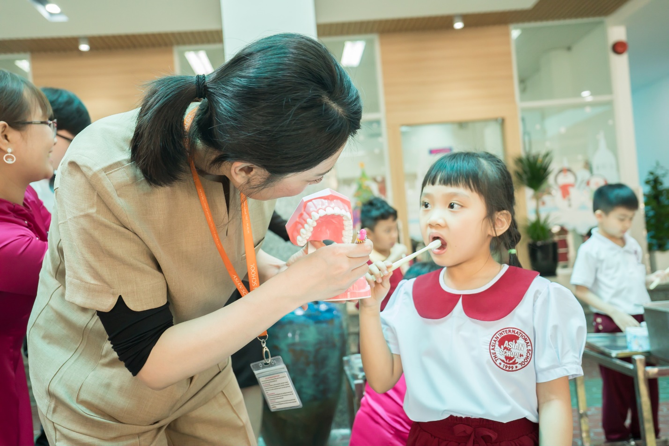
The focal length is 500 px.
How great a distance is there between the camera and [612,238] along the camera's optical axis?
3.14 m

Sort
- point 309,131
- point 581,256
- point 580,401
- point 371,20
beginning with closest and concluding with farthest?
1. point 309,131
2. point 580,401
3. point 581,256
4. point 371,20

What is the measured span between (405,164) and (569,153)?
84.4 inches

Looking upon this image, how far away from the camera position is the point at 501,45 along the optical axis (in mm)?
6367

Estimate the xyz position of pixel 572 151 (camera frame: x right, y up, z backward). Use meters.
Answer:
(3.08, 0.93, -6.49)

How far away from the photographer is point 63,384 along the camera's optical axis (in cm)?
105

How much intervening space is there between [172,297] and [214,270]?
110 millimetres

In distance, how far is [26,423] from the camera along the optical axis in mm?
1425

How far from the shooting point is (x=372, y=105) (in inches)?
255

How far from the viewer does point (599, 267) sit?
309 centimetres

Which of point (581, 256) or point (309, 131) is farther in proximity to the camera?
point (581, 256)

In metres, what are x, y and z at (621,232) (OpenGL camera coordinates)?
(1.77, -0.06, -3.09)

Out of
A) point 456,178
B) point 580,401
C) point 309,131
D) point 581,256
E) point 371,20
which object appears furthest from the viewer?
point 371,20

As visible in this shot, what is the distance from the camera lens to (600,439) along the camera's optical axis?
301 cm

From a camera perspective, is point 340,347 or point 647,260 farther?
point 647,260

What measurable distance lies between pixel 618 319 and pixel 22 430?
2848 millimetres

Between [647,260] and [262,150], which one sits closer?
[262,150]

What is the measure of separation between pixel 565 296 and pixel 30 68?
700cm

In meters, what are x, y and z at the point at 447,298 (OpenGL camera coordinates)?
(0.32, -0.21, -1.42)

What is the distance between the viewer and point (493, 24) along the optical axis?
634cm

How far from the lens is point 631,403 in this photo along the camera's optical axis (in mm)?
2912

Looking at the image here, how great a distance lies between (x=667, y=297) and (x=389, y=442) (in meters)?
4.95

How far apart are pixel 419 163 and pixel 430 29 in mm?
1693
